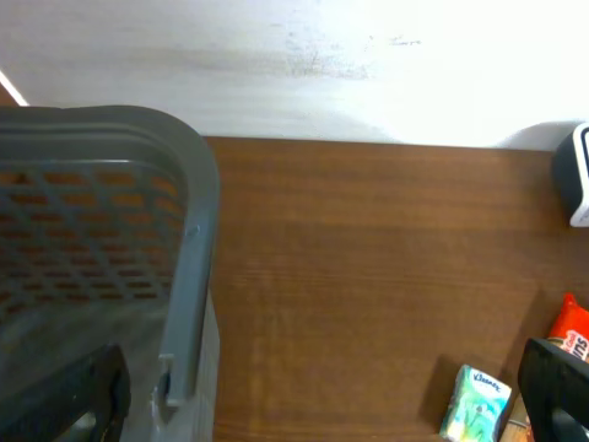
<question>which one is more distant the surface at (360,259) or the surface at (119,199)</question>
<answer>The surface at (360,259) is the more distant one.</answer>
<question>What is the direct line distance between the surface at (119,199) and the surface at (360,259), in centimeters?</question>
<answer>I'd say 30.4 centimetres.</answer>
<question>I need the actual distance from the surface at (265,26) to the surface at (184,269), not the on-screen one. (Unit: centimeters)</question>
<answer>Around 37.5 centimetres, point to point.</answer>
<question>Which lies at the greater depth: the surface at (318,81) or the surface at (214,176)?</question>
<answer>That would be the surface at (318,81).</answer>
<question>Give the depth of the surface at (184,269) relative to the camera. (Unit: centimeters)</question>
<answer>Maybe 19.7 centimetres.</answer>
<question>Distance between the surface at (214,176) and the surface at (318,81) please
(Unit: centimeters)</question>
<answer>About 35.3 centimetres, straight-line.</answer>
